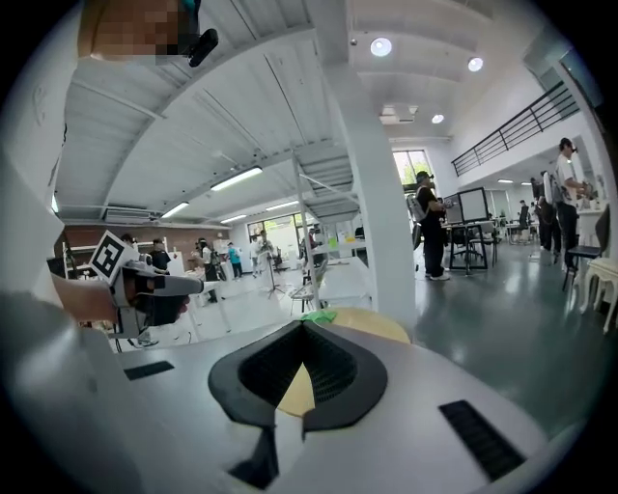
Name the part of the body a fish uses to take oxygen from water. A fish uses its gills to take oxygen from water.
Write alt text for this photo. A fisheye view past a black gripper shows a bright, high-ceilinged workspace where several people stand among tables and equipment.
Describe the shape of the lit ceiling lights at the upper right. They look round.
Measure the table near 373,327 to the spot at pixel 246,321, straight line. My estimate is 2.30 m.
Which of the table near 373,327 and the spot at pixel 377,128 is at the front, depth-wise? Closer: the table near 373,327
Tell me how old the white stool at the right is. The photo doesn't show how old the stool is, so I can't tell.
